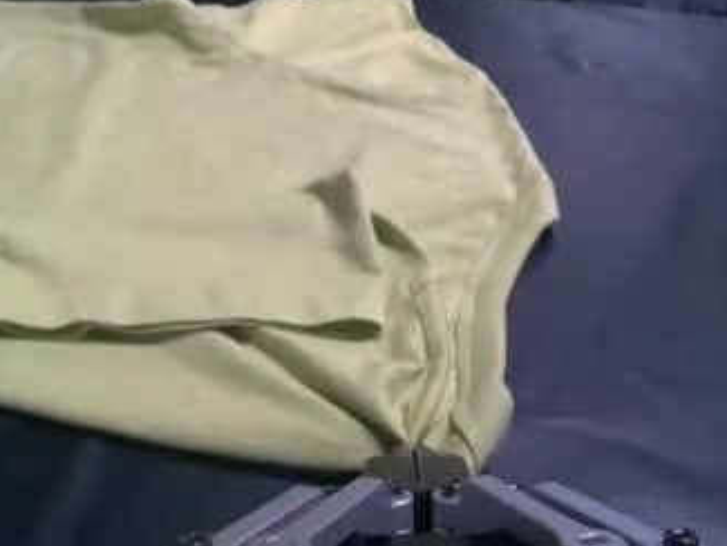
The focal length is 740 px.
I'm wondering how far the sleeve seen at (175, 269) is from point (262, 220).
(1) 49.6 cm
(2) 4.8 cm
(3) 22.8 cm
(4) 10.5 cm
(2)
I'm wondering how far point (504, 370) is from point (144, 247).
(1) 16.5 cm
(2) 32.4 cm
(1)
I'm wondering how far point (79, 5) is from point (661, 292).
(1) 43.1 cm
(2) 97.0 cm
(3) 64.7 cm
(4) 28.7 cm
(1)
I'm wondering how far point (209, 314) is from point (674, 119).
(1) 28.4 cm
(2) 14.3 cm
(1)
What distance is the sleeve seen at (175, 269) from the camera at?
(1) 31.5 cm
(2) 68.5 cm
(1)
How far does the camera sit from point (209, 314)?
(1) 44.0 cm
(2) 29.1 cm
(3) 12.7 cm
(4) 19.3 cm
(2)
